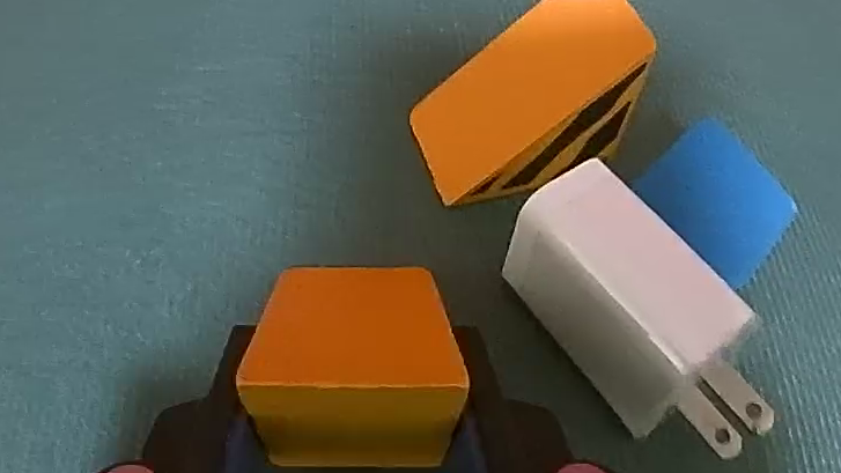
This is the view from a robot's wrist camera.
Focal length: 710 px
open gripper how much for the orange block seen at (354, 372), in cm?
About 3.2 centimeters, judging by the image.
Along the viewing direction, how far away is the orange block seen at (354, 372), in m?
0.096 meters or so.
